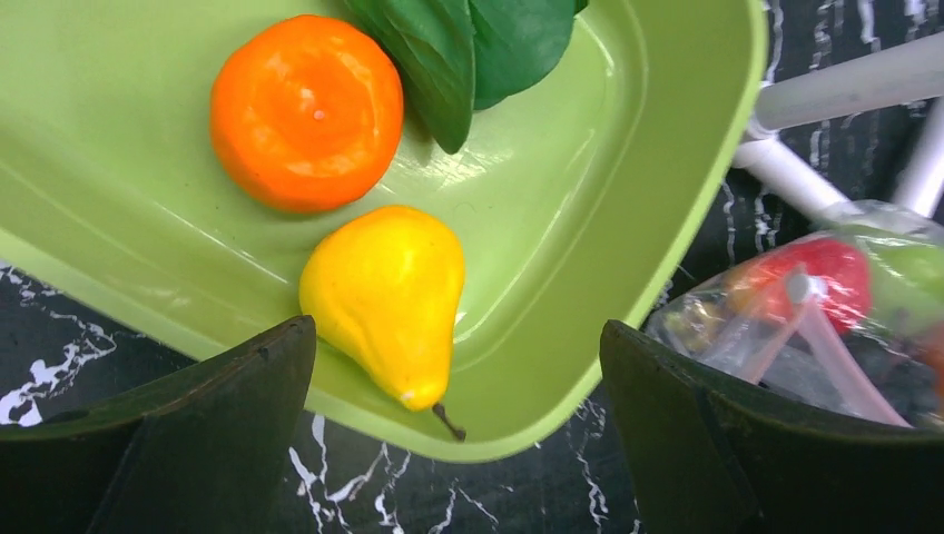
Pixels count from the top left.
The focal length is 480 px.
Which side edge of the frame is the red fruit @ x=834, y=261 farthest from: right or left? Left
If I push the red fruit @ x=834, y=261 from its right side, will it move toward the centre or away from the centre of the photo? Toward the centre
